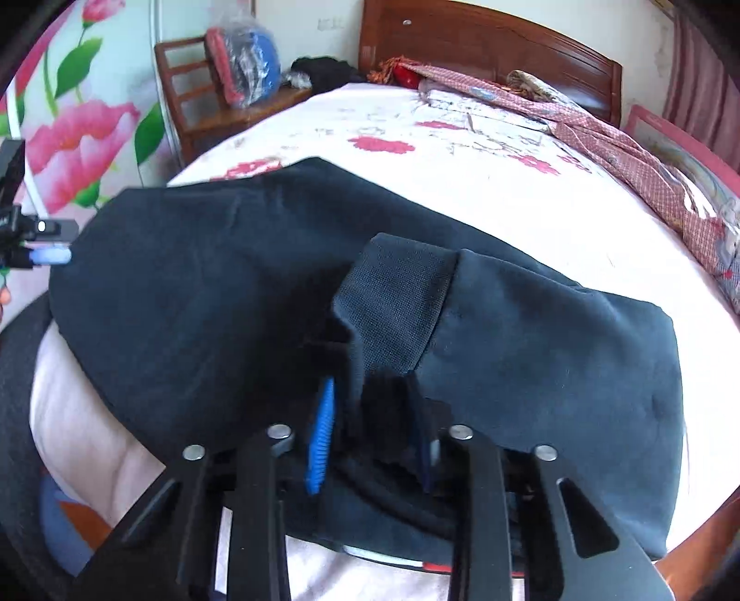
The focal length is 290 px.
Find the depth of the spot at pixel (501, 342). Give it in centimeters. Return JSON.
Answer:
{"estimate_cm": 14}
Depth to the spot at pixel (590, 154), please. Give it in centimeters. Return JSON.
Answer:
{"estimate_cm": 57}
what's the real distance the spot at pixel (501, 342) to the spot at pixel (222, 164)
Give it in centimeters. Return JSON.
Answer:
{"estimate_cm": 43}
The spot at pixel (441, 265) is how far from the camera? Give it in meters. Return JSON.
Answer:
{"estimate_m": 0.15}
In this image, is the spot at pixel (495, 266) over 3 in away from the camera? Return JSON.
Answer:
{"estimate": true}
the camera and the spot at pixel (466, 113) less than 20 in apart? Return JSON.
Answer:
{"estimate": false}
